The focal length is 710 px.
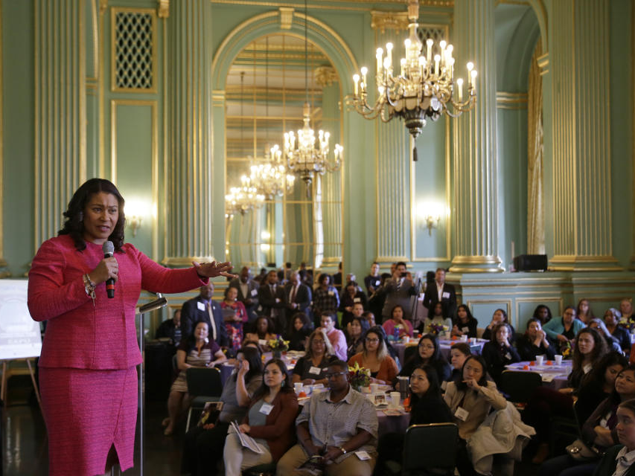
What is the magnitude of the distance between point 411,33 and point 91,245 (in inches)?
271

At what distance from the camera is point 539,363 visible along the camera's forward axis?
299 inches

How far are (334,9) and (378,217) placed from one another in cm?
443

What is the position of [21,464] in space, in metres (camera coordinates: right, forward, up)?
(-2.53, 6.07, -1.94)

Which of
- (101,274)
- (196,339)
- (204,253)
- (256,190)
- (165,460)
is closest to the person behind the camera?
(101,274)

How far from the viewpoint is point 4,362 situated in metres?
7.56

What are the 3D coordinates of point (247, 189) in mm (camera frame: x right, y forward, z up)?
(-1786, 18158, 1244)

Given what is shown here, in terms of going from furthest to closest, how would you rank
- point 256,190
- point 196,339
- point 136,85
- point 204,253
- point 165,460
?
point 256,190 > point 136,85 > point 204,253 > point 196,339 > point 165,460

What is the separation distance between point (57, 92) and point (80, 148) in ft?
2.50

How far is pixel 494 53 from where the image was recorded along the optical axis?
1169 cm

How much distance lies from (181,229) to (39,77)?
10.8ft

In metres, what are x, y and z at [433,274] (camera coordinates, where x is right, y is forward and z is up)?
(2.10, 12.94, -0.65)

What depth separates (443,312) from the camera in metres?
10.5

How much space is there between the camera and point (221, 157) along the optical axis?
15176mm

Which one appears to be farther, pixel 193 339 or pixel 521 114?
pixel 521 114

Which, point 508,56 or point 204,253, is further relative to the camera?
point 508,56

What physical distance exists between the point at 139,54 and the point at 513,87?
801 cm

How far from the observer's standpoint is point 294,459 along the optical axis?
17.1ft

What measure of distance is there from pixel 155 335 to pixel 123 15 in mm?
6365

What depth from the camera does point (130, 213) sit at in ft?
44.3

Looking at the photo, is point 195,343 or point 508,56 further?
point 508,56

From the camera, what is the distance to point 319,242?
1658 centimetres

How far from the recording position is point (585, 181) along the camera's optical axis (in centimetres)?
1138
